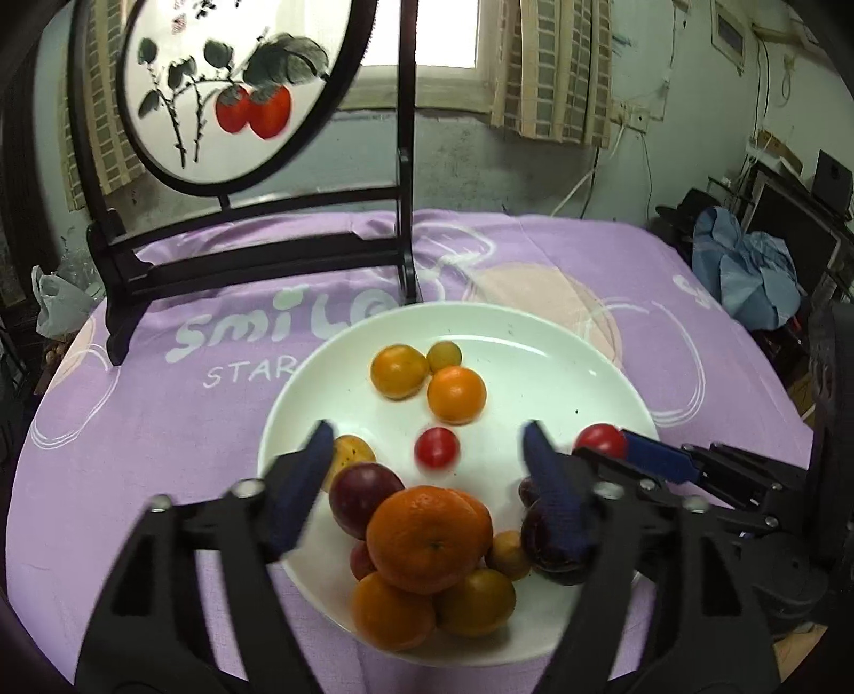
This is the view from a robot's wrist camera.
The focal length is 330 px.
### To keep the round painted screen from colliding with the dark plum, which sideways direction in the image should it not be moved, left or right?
right

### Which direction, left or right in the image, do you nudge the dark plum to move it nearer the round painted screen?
left

